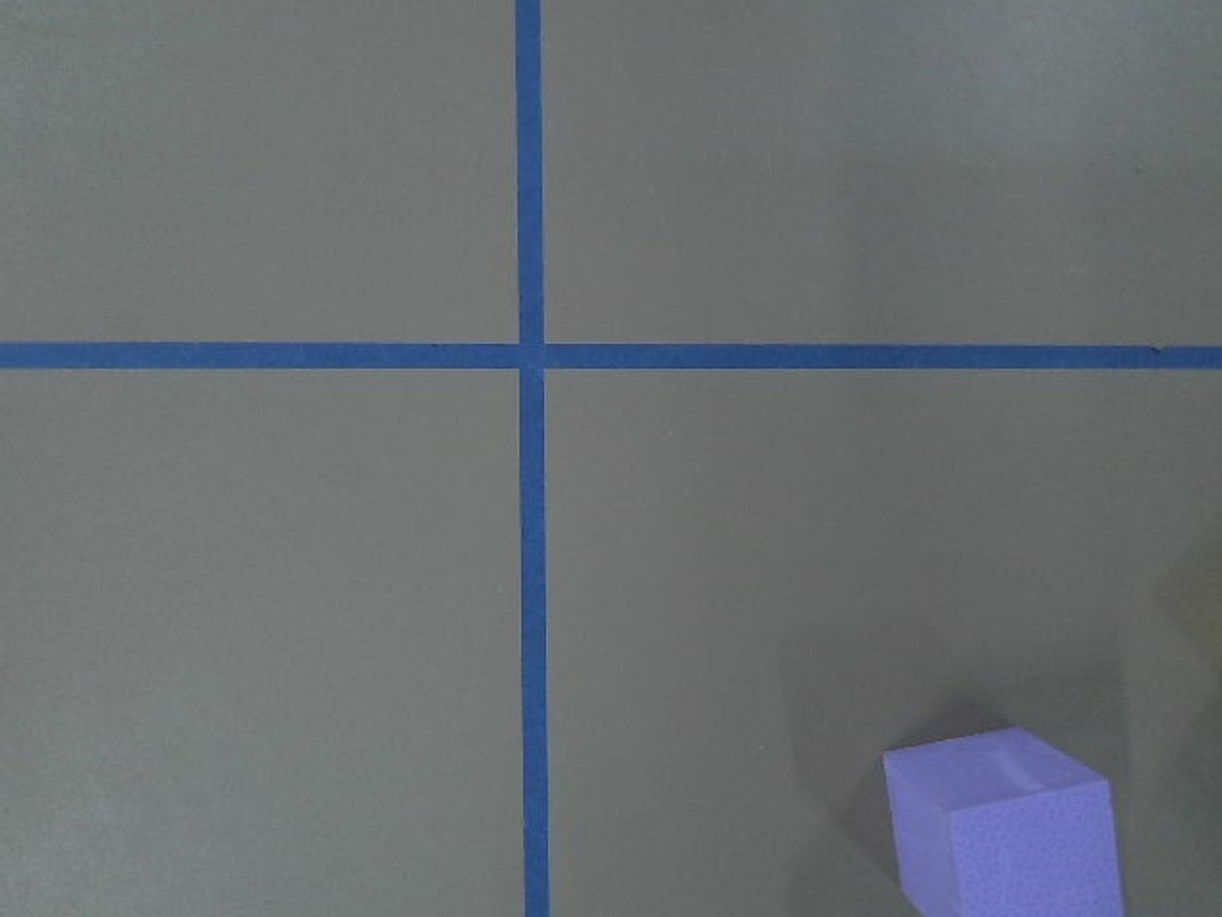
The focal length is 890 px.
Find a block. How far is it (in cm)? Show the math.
Pixel: (1003, 822)
Edges: (896, 840), (1112, 817)
Size in pixels = √((1112 - 896)² + (840 - 817)²) = 217 px
Actual size ≈ 8.0 cm
Distance from the camera = focal length × actual size / size in pixels = 890 × 8.0 / 217 = 32.8 cm
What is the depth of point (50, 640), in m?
0.34
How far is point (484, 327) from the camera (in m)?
0.35
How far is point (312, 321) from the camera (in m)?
0.35
